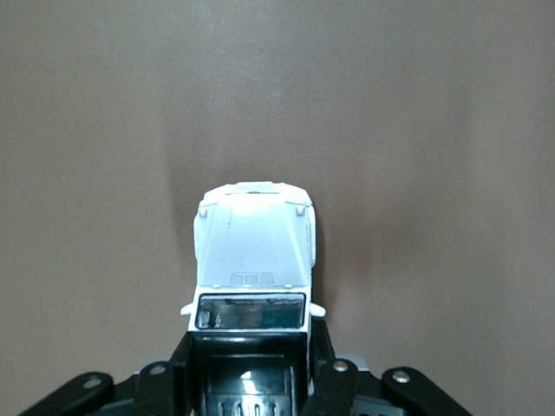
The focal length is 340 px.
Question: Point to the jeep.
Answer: (254,251)

